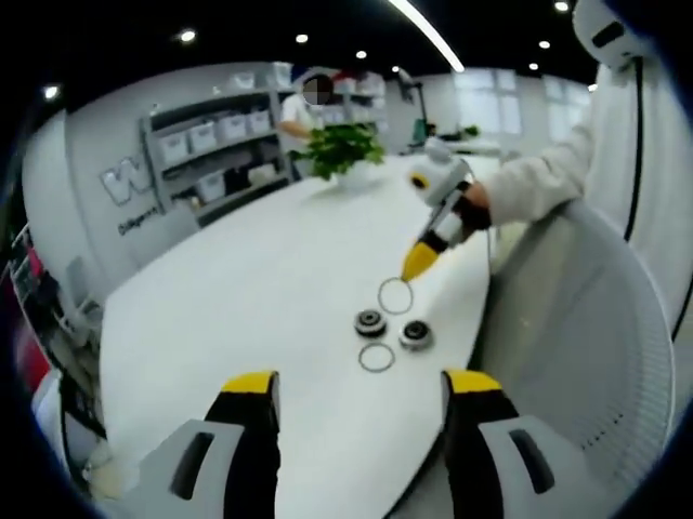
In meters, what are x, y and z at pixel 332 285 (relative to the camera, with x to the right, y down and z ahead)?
(-0.039, 0.037, 0.412)

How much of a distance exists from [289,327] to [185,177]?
2.596 m

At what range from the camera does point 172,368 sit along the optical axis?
0.275m

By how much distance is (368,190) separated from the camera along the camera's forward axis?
36.77 inches

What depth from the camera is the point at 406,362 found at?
256 mm

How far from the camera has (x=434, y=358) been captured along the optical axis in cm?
25.3

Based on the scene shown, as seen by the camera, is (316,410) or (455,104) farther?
(455,104)

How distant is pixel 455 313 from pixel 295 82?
3779 mm

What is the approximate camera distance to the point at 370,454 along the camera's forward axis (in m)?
0.167

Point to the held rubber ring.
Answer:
(396, 295)

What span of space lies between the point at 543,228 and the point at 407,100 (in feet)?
6.757

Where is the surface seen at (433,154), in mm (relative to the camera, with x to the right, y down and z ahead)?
(103, -146, 263)

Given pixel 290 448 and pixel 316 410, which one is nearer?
pixel 290 448

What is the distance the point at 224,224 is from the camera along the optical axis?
3.111 ft

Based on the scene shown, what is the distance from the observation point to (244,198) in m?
2.509

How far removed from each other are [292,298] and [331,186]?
0.861m

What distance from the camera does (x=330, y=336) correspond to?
31.2 centimetres
